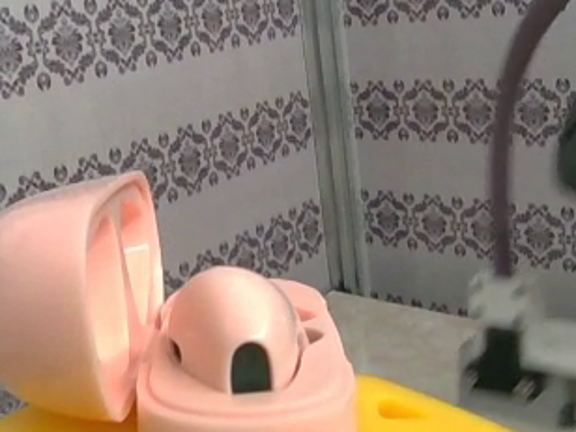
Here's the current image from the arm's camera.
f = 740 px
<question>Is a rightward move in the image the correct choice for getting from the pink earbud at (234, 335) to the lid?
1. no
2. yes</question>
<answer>1</answer>
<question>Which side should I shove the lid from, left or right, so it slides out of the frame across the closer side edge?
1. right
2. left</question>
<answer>1</answer>
